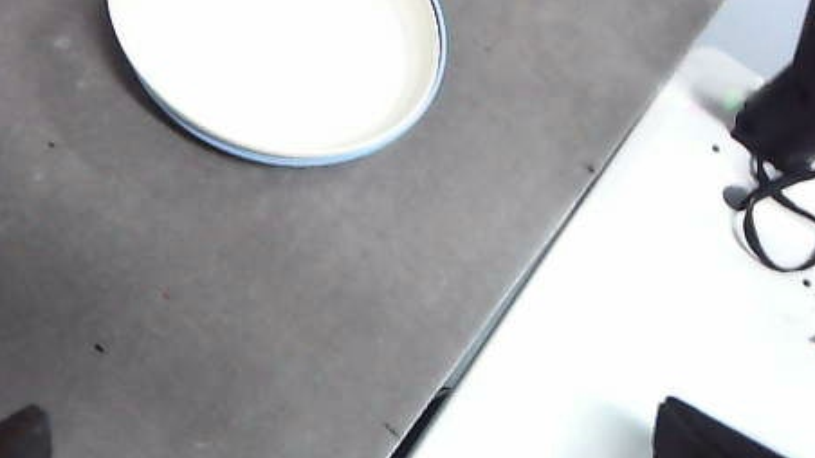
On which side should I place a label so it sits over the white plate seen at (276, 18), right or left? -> left
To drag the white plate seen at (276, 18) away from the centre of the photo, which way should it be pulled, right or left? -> left
